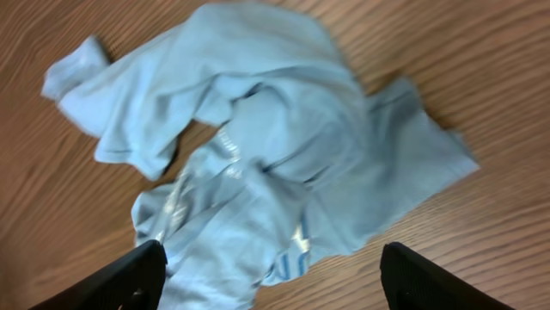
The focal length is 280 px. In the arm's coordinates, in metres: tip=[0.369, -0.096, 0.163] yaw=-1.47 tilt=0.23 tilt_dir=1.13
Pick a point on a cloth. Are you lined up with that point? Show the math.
Cloth: at (323, 158)
Spot straight below the gripper: (308, 145)
Offset right in the picture ≈ 0.013 m
Offset up in the picture ≈ -0.012 m
Picture right, in the arm's axes = (cos(yaw), sin(yaw)) = (cos(-1.47), sin(-1.47)) = (0.101, -0.995)
Picture up, in the arm's axes = (-sin(yaw), cos(yaw)) = (0.995, 0.101)
Move = offset right × picture right + offset up × picture up = 0.013 × (0.101, -0.995) + (-0.012) × (0.995, 0.101) = (-0.011, -0.014) m
Target = tip + move = (0.369, -0.096) + (-0.011, -0.014) = (0.358, -0.110) m
Distance to move = √((-0.011)² + (-0.014)²) = 0.018 m
Lined up (within 0.02 m)? 0.018 < 0.02, so yes
